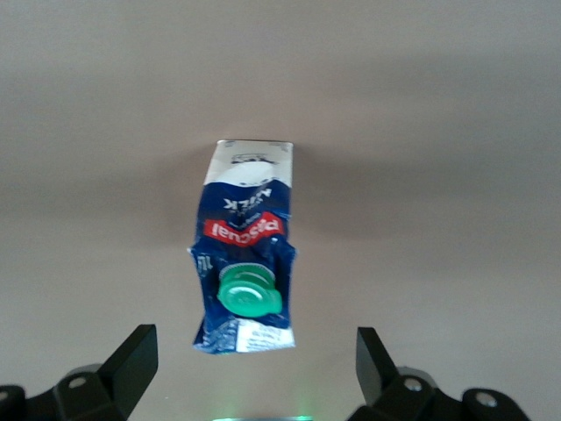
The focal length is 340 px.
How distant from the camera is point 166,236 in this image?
1.308 ft

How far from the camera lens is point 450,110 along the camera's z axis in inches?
13.02

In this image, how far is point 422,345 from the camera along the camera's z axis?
50.3 cm

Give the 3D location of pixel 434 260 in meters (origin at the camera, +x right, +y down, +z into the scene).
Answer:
(0.190, 0.060, 0.423)

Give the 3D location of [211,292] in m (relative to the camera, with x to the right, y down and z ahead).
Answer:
(-0.040, 0.045, 0.191)

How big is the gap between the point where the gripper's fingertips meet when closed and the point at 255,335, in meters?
0.04

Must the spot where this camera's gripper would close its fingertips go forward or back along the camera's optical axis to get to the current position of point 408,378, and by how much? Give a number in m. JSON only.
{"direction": "back", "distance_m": 0.056}

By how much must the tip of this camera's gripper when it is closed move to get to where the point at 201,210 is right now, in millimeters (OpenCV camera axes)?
(-41, -61, 53)

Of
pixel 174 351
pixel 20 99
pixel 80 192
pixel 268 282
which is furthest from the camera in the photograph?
pixel 174 351

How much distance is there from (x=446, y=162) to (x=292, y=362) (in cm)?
36.3

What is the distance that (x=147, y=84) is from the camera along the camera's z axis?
1.030 feet

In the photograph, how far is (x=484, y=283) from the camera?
0.45 metres

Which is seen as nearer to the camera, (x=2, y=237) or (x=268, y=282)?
(x=268, y=282)

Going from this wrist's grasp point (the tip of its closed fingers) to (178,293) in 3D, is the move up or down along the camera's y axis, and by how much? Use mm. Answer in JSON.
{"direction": "down", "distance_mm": 47}

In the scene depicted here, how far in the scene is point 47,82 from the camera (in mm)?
311

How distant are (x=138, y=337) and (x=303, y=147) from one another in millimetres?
254

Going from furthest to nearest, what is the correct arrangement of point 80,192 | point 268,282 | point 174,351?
point 174,351, point 80,192, point 268,282

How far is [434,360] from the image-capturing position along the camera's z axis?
52.3 cm

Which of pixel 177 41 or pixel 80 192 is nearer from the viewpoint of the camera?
pixel 177 41

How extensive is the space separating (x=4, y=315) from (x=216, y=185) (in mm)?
423

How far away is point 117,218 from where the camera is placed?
385 mm

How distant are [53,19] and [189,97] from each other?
125mm

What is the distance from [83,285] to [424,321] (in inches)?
18.27

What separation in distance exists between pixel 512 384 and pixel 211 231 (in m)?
0.62

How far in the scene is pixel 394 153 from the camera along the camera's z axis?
0.35 metres

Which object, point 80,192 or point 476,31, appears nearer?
point 476,31

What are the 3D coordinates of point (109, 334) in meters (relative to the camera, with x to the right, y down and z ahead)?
(-0.248, 0.175, 0.480)
